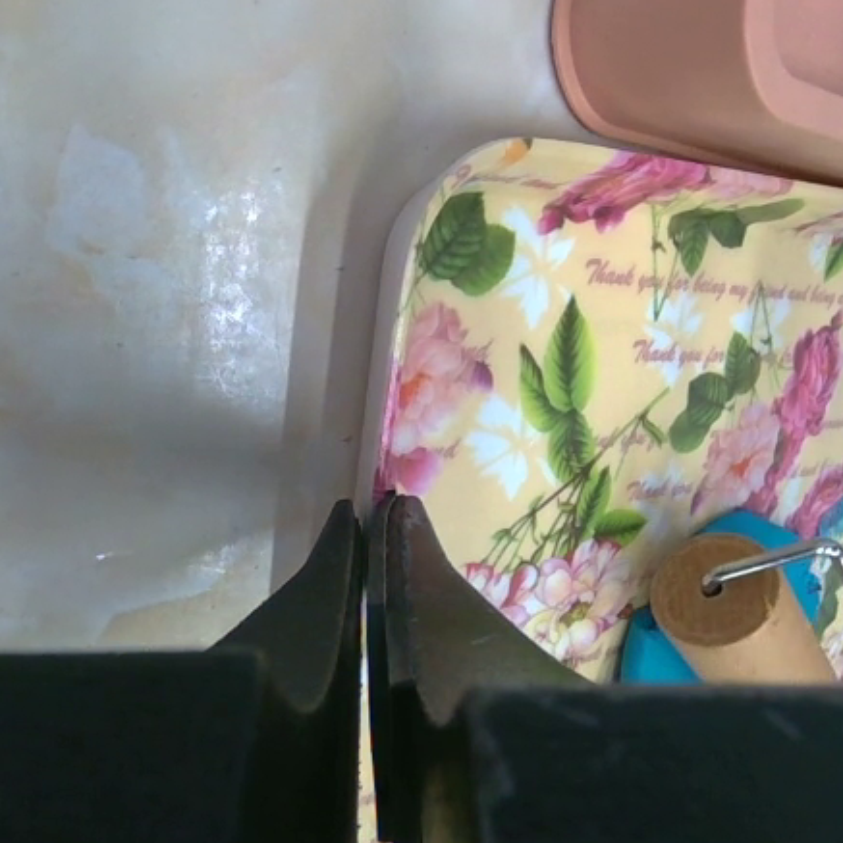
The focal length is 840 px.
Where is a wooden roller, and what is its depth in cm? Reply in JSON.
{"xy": [737, 631], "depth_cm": 19.4}
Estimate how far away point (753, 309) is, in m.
0.21
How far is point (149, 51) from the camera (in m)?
0.12
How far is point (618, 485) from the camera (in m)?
0.20
